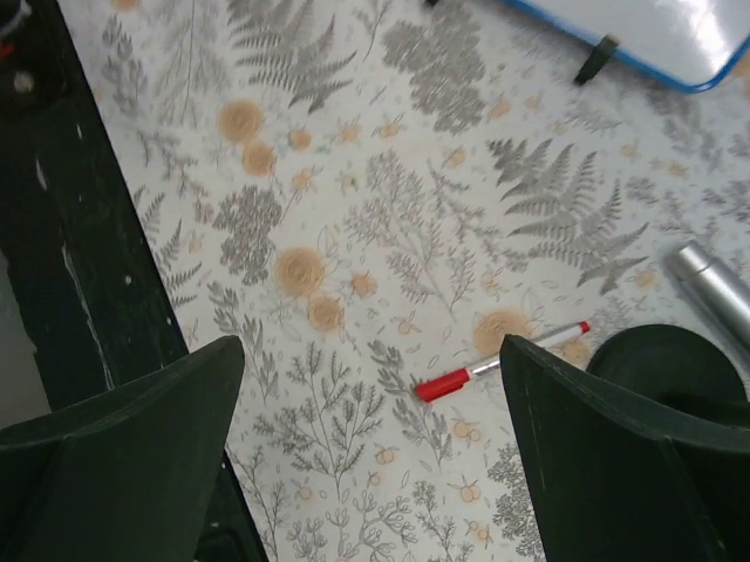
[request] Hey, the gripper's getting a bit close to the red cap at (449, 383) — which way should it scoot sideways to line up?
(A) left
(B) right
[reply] B
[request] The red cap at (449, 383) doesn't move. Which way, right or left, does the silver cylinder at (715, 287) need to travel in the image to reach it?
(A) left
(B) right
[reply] A
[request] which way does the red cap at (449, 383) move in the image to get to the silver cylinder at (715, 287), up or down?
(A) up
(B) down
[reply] A
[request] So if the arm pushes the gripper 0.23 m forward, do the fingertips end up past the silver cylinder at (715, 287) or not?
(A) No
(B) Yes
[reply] B
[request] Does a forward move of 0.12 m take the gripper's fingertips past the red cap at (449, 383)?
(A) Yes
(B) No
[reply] A
